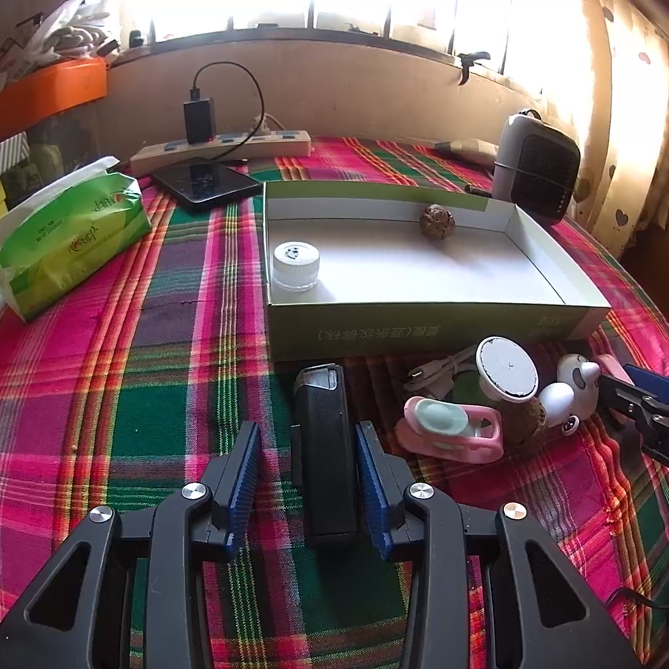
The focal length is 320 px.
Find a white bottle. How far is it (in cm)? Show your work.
Location: (296, 265)
Endpoints: (271, 265), (319, 268)
Span in the image = sqrt((319 - 271)^2 + (268 - 265)^2) = 48 px
Actual span: about 2.7 cm
Depth = focal length * actual span / span in the image = 320 * 2.7 / 48 = 18.0 cm
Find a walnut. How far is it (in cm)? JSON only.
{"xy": [434, 220], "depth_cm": 21.9}
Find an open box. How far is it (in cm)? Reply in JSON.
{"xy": [430, 322], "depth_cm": 13.9}
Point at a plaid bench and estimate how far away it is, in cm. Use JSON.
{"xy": [162, 402], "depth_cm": 13.6}
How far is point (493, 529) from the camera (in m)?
0.06
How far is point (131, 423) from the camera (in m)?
0.13
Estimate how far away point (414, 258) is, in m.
0.21
